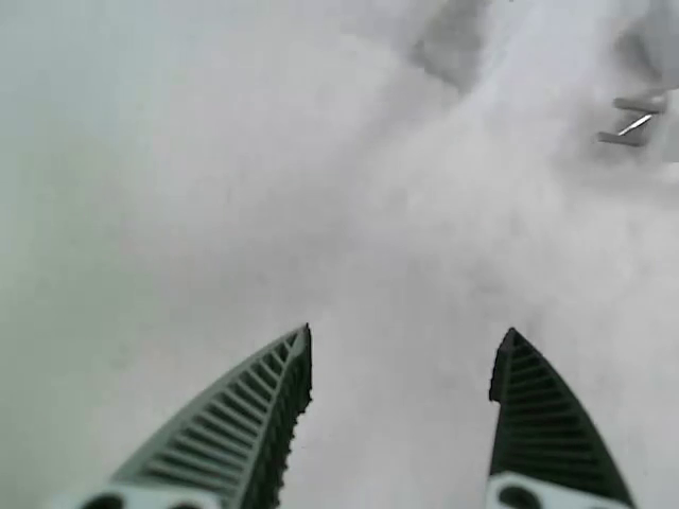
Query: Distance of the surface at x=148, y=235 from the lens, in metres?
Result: 0.186 metres.
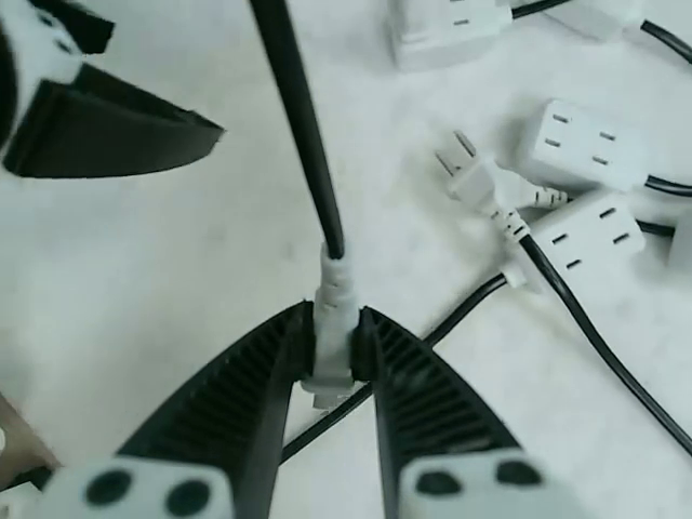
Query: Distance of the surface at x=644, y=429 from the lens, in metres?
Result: 0.211 metres.
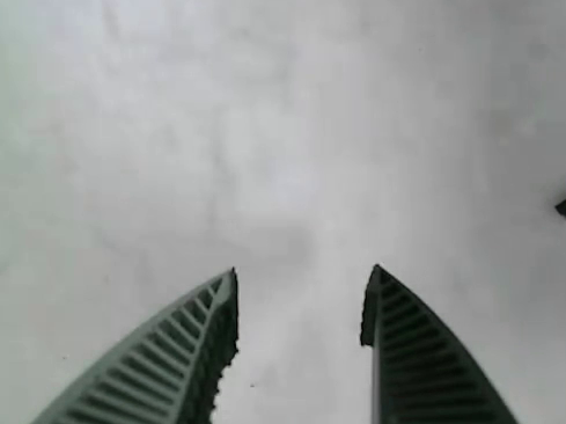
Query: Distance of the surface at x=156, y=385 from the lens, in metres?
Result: 0.089 metres.
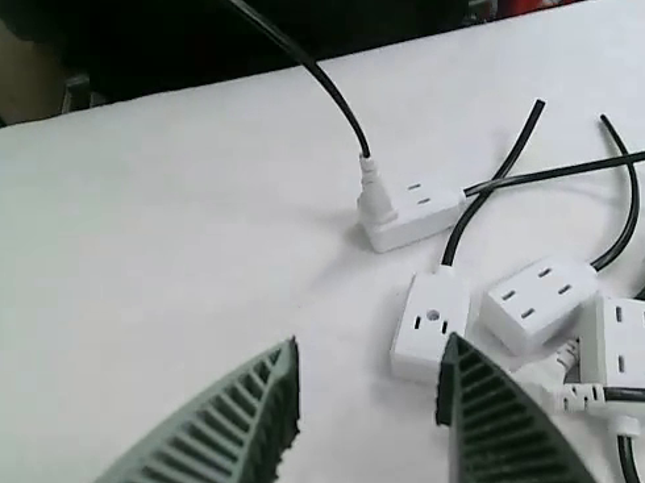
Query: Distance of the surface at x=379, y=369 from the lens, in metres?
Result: 0.245 metres.
